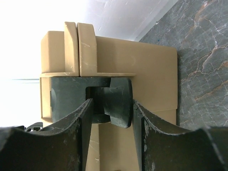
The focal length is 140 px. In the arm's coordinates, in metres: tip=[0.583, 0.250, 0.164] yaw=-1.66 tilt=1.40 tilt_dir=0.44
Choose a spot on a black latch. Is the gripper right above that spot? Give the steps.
Black latch: pixel (116, 103)
Going straight down, the gripper lands at: (111, 102)
Gap right in the picture ≈ 0.010 m
Gap up in the picture ≈ -0.001 m
Picture right, in the arm's axes = (cos(yaw), sin(yaw)) = (cos(-1.66), sin(-1.66)) = (-0.089, -0.996)
Picture up, in the arm's axes = (-sin(yaw), cos(yaw)) = (0.996, -0.089)
Move = gap right * picture right + gap up * picture up = 0.010 * (-0.089, -0.996) + (-0.001) * (0.996, -0.089) = (-0.002, -0.010) m
Goal = tip + move = (0.583, 0.250) + (-0.002, -0.010) = (0.581, 0.240) m
Length of the move = sqrt((-0.002)^2 + (-0.010)^2) = 0.010 m
Lined up (within 0.02 m)? 0.010 < 0.02, so yes
